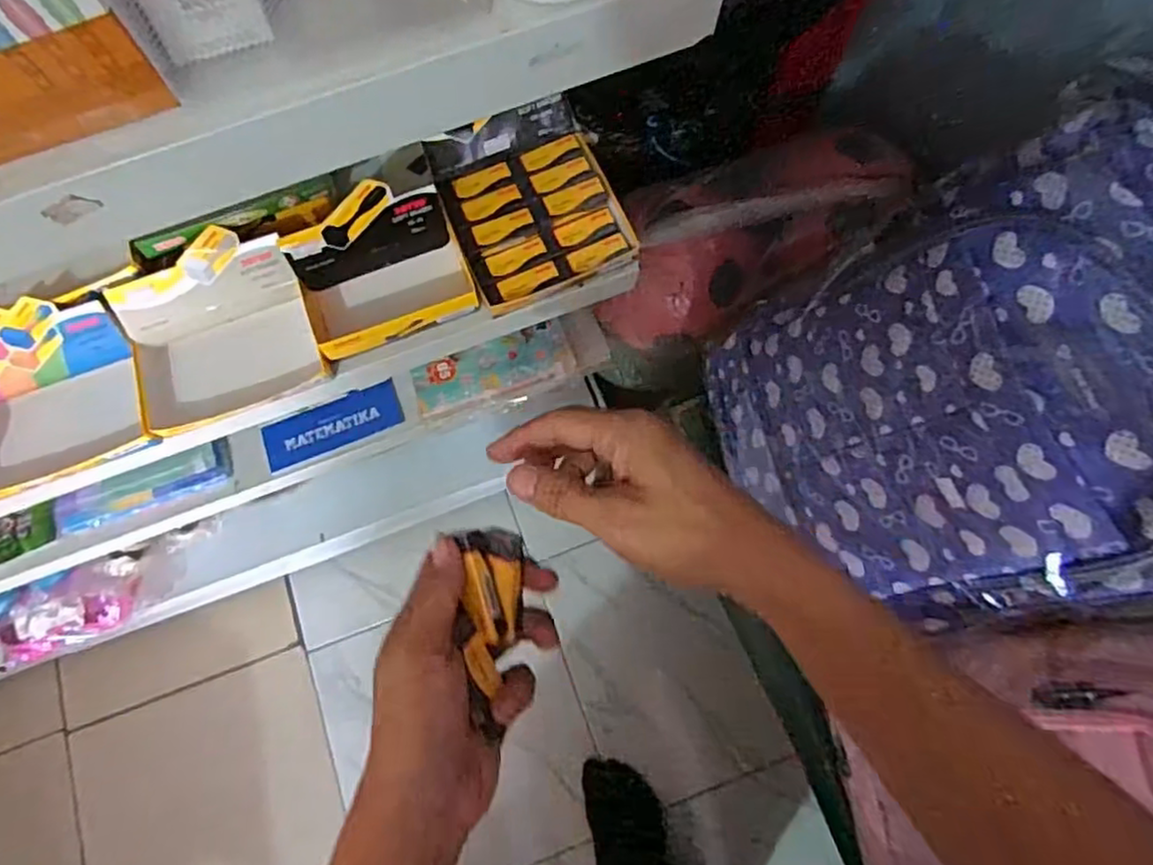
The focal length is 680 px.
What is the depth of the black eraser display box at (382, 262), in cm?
52.1
